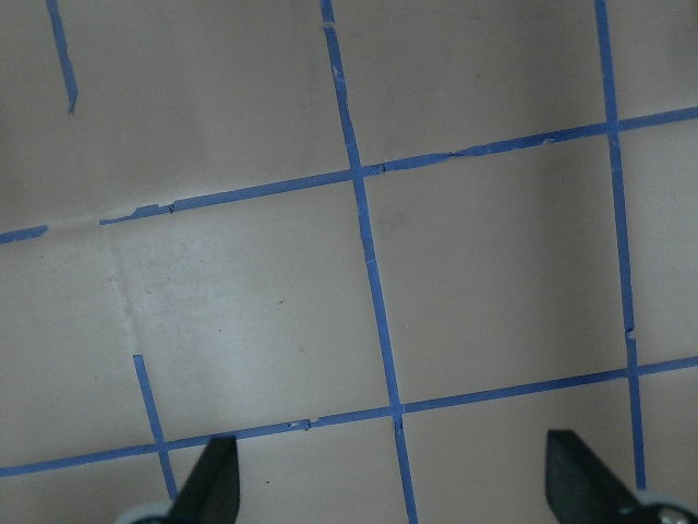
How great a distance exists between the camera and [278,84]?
1.508 ft

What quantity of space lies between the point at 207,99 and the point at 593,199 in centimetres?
37.0

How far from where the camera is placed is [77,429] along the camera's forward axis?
20.55 inches

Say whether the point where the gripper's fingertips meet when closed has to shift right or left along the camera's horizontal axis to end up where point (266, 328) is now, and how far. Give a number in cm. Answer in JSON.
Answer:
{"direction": "left", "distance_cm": 9.5}

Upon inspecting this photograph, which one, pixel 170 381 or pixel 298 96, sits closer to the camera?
pixel 298 96

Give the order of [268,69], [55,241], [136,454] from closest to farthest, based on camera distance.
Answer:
[268,69] → [55,241] → [136,454]

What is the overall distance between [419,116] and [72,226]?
1.131 feet

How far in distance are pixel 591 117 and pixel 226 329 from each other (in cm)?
39.9

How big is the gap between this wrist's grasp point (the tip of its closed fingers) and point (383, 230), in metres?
0.336

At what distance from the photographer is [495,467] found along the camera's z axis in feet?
1.731

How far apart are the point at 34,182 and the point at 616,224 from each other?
1.815 feet

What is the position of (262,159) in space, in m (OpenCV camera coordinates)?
(-0.082, -0.097, 0.472)

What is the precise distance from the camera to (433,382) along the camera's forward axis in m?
0.511

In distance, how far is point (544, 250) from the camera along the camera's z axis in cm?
48.6

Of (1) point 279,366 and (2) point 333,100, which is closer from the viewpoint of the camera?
(2) point 333,100

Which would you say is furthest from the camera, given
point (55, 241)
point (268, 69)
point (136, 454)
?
point (136, 454)

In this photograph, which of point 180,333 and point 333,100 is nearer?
point 333,100

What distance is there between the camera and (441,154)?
470mm

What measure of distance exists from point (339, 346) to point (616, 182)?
30.6 centimetres

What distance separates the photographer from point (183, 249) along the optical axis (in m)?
0.488

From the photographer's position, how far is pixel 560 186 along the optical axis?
47.4 cm

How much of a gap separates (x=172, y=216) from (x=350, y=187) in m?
0.171

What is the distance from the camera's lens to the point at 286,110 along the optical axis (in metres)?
0.464

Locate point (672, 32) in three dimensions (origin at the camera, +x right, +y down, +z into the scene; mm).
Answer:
(287, -206, 448)

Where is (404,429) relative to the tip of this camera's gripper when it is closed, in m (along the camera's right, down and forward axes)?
(0.043, 0.112, 0.360)

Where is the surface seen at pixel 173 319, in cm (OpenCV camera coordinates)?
(-17.4, 5.5, 50.0)

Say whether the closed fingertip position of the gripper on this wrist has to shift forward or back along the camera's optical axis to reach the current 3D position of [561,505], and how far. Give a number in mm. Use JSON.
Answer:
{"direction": "back", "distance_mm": 25}
